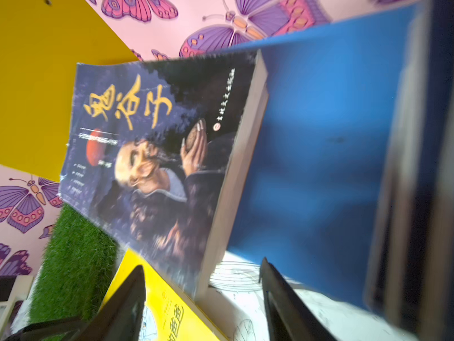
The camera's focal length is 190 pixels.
Looking at this image, which object is farther from the gripper's fingertips: the cover at [157, 115] or the blue board at [304, 219]?
the cover
In the picture, does the turf sit to the left or to the right of the jaws of the gripper?
left
When the turf is moved to the cover at [157, 115], is the motion up or down in the image?
up
Does moving the yellow book to where the turf is mean moving it farther from the camera or closer to the camera?
farther
Seen in this image, does the gripper lie left or right of the yellow book?
right
As seen in this image, should the gripper go up or down to move toward the yellow book?
down
